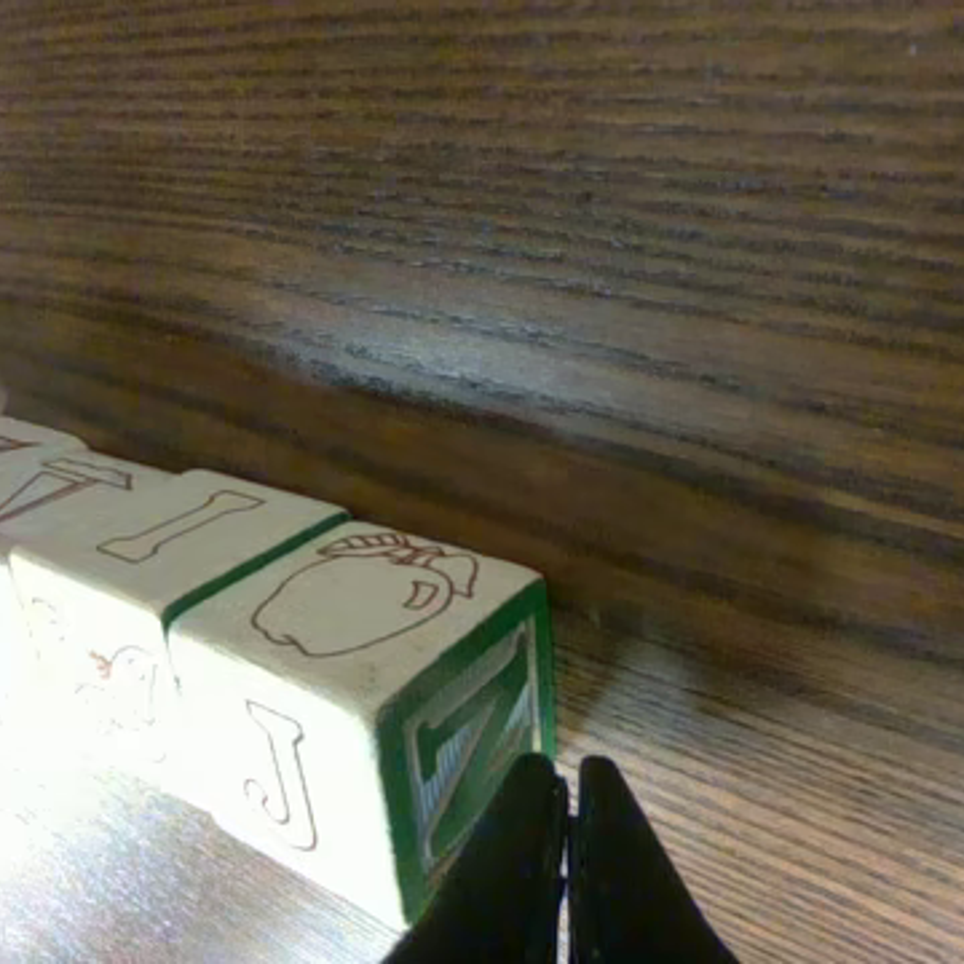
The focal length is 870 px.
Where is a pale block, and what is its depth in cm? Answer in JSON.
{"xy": [362, 660], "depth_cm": 8.5}
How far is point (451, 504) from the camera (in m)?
0.106
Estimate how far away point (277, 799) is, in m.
0.091
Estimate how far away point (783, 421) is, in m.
0.080
